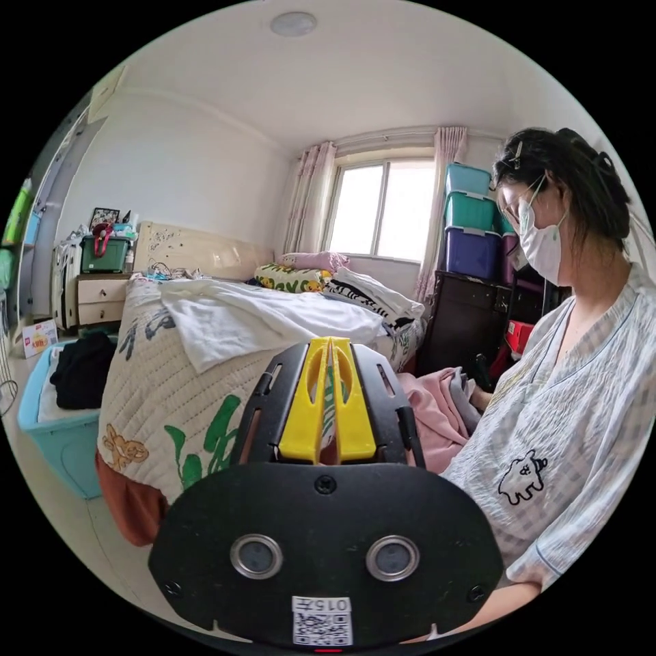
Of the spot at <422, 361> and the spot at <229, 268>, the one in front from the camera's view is the spot at <422, 361>.
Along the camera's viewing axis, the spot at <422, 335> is 7 feet out.
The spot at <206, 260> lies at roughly 10 feet from the camera.
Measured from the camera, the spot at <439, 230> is 7 feet away.
